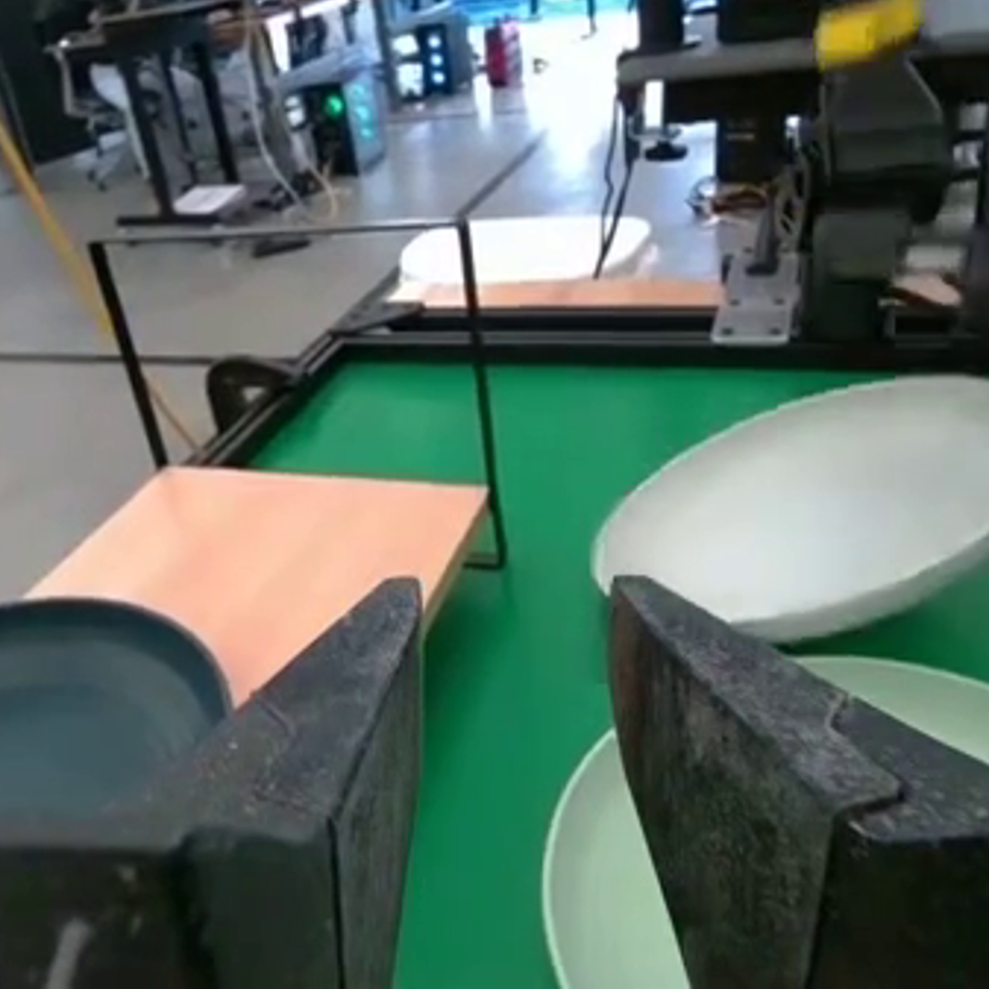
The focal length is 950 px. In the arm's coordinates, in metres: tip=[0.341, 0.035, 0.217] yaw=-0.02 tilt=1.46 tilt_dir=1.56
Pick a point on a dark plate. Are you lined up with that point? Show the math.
Dark plate: pixel (10, 714)
Where the gripper would land if lowered straight down: below the image
Gap right in the image ~ -0.187 m
Gap up in the image ~ 0.183 m
Image right, in the arm's axes = (cos(yaw), sin(yaw)) = (cos(-0.02), sin(-0.02)) = (1.000, -0.020)
Image up, in the arm's axes = (-sin(yaw), cos(yaw)) = (0.020, 1.000)
Move = gap right * image right + gap up * image up = -0.187 * (1.000, -0.020) + 0.183 * (0.020, 1.000) = (-0.183, 0.187) m
Goal = tip + move = (0.341, 0.035) + (-0.183, 0.187) = (0.158, 0.222) m
Distance to move = sqrt((-0.183)**2 + 0.187**2) = 0.262 m
Lined up (within 0.02 m)? 0.262 >= 0.02, so no
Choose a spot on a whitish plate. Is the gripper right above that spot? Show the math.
Whitish plate: pixel (808, 523)
Where the gripper would land if lowered straight down: below the image
Gap right in the image ~ 0.147 m
Gap up in the image ~ 0.309 m
Image right, in the arm's axes = (cos(yaw), sin(yaw)) = (cos(-0.02), sin(-0.02)) = (1.000, -0.020)
Image up, in the arm's axes = (-sin(yaw), cos(yaw)) = (0.020, 1.000)
Move = gap right * image right + gap up * image up = 0.147 * (1.000, -0.020) + 0.309 * (0.020, 1.000) = (0.153, 0.306) m
Goal = tip + move = (0.341, 0.035) + (0.153, 0.306) = (0.494, 0.341) m
Distance to move = sqrt(0.153**2 + 0.306**2) = 0.342 m
Lined up (within 0.02 m)? 0.342 >= 0.02, so no
